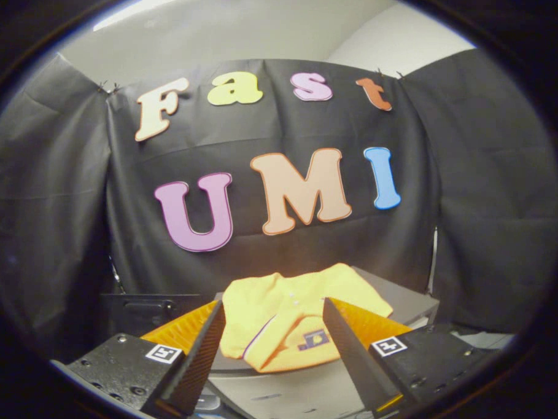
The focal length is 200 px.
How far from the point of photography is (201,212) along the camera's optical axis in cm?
64.8

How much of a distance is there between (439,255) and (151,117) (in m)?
1.58

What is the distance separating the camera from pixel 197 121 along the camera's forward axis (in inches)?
25.16

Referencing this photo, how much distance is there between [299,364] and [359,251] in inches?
23.86

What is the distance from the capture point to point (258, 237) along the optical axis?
65.4 cm

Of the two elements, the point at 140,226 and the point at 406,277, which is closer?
the point at 140,226

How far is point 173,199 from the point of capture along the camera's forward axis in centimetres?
63.8

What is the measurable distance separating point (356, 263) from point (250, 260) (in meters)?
0.39

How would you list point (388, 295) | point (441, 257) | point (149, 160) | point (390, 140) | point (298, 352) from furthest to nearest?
1. point (441, 257)
2. point (390, 140)
3. point (149, 160)
4. point (388, 295)
5. point (298, 352)

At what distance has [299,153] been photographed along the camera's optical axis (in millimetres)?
667

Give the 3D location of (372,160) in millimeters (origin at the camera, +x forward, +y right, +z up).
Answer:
(703, 361, 224)

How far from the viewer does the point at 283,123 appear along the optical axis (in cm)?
67.4

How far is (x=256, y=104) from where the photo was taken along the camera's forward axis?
67.1 cm

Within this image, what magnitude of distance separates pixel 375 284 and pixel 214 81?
0.99m

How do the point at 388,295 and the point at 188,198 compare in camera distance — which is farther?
the point at 188,198

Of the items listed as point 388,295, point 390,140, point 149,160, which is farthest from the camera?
point 390,140

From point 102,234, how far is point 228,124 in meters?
0.65

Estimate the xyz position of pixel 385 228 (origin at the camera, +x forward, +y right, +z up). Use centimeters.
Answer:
(71.4, 42.0, -8.3)

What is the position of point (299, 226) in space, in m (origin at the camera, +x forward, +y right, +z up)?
(0.662, 0.069, -0.064)

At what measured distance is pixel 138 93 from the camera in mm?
597

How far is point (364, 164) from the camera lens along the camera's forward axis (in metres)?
0.70

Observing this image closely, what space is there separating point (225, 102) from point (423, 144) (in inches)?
36.81

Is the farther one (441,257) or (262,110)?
(441,257)
